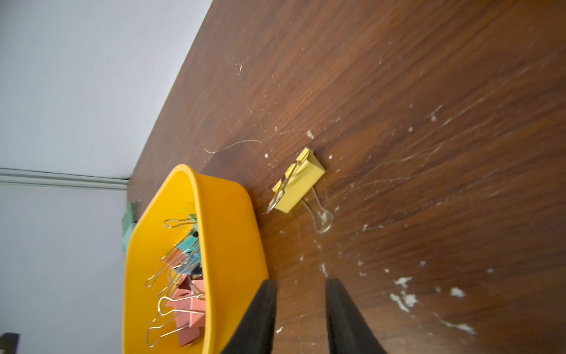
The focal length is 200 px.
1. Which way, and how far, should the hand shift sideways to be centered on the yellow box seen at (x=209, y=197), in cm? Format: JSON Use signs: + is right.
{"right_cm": -6.9}
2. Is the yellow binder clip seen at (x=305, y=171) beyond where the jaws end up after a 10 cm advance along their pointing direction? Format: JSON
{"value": false}
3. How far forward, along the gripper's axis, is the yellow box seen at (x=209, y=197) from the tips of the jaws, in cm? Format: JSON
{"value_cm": 7.8}
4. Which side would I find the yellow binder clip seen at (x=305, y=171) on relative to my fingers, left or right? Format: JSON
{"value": "right"}
